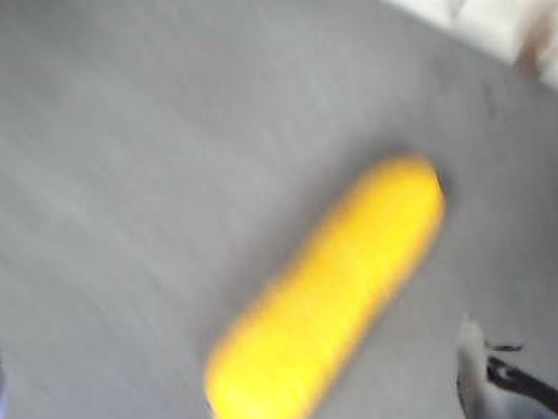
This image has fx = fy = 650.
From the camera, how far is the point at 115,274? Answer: 0.291 meters.
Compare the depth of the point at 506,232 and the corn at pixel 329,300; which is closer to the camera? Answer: The corn at pixel 329,300.
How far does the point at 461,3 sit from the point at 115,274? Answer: 0.182 meters.
